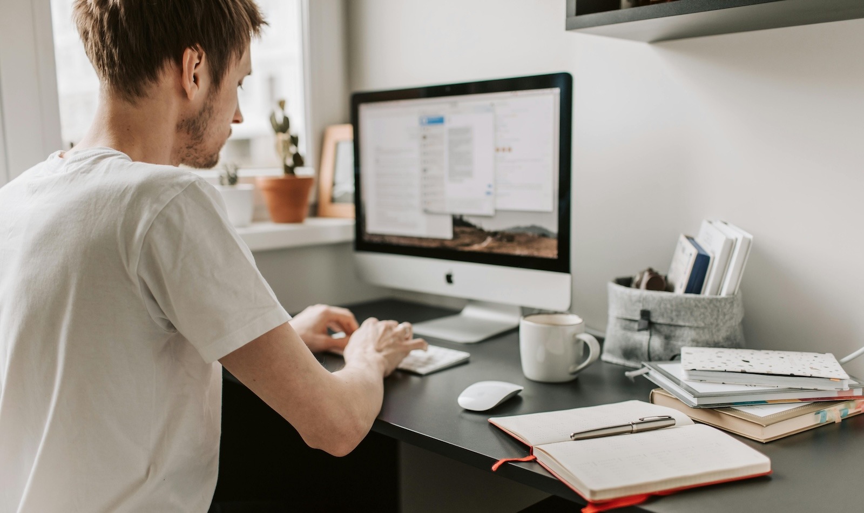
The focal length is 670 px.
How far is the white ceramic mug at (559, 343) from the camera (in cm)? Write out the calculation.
Edge pixels: (519, 347), (600, 347)
True span ~ 13.5 cm
Span in the image = 600 - 519 = 81 px
Depth = focal length * true span / span in the image = 670 * 13.5 / 81 = 111.7 cm
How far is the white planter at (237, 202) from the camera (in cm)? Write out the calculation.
Edge pixels: (237, 183), (237, 227)
True span ~ 10.8 cm
Span in the image = 227 - 183 = 44 px
Depth = focal length * true span / span in the image = 670 * 10.8 / 44 = 164.5 cm
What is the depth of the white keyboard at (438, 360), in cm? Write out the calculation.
Edge pixels: (399, 369), (459, 350)
True span ~ 11.8 cm
Span in the image = sqrt((459 - 399)**2 + (369 - 350)**2) = 63 px
Depth = focal length * true span / span in the image = 670 * 11.8 / 63 = 125.5 cm
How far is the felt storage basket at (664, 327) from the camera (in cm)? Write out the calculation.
Edge pixels: (607, 320), (743, 332)
True span ~ 23.3 cm
Span in the image = sqrt((743 - 607)**2 + (332 - 320)**2) = 137 px
Depth = focal length * true span / span in the image = 670 * 23.3 / 137 = 113.9 cm
